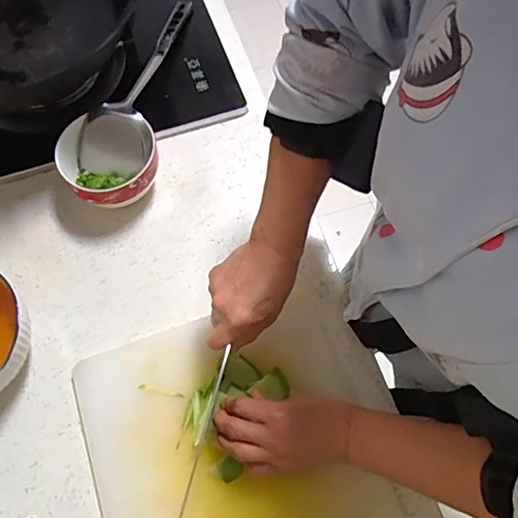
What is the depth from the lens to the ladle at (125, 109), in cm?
68.0
